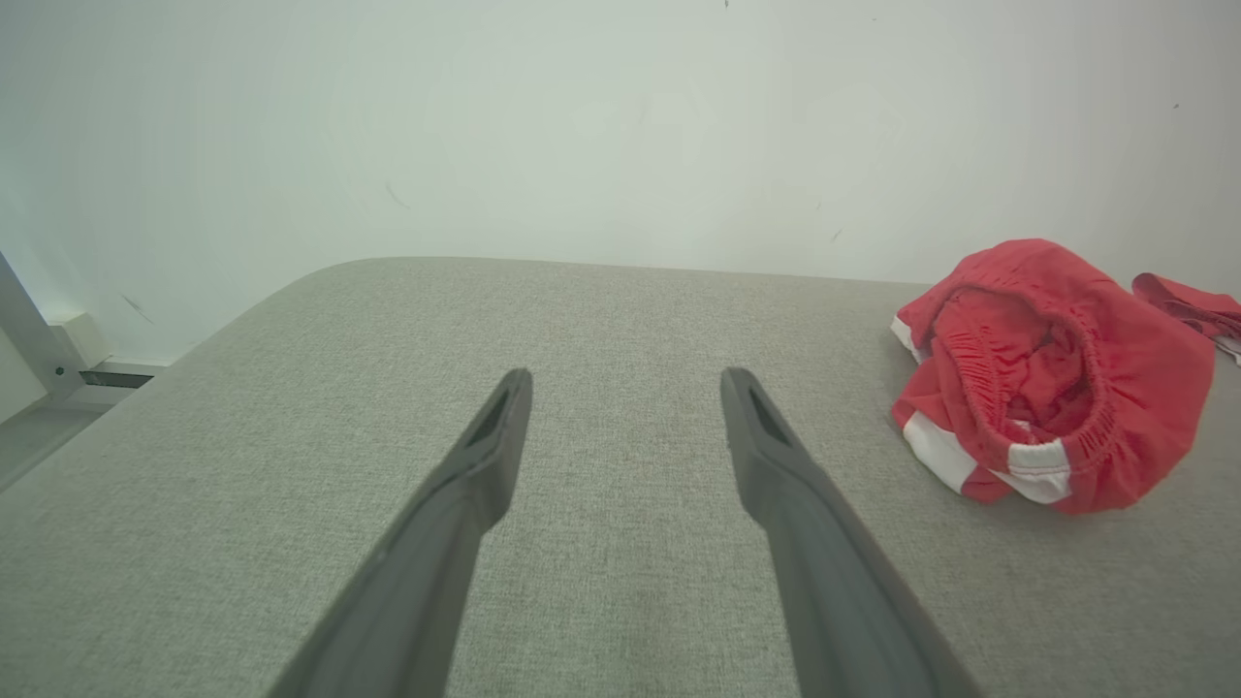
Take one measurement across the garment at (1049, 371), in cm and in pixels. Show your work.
Physical span ≈ 12.5 cm
Endpoints: (969, 496), (1110, 278)
Span in pixels = sqrt((1110 - 969)^2 + (496 - 278)^2) = 260 px
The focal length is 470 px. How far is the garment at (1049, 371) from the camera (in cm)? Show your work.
Distance from the camera = focal length * physical span / span in pixels = 470 * 12.5 / 260 = 22.6 cm
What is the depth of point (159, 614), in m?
0.177
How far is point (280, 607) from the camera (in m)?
0.182
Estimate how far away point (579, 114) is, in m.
0.556
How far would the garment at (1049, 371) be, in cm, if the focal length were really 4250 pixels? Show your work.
Distance from the camera = focal length * physical span / span in pixels = 4250 * 12.5 / 260 = 204.3 cm
